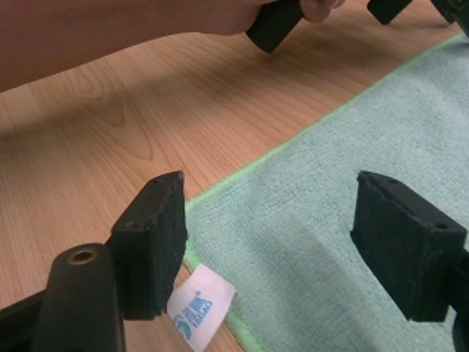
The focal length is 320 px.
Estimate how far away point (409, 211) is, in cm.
7.5
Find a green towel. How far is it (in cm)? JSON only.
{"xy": [447, 128], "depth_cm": 16.5}
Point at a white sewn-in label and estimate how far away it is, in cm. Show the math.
Pixel: (201, 299)
Edge pixels: (180, 333), (218, 276)
Size in the image = √((218 − 180)² + (333 − 276)²) = 69 px
Actual size ≈ 2.5 cm
Depth = focal length × actual size / size in the image = 320 × 2.5 / 69 = 11.6 cm
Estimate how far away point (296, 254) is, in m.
0.13
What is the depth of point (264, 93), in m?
0.20
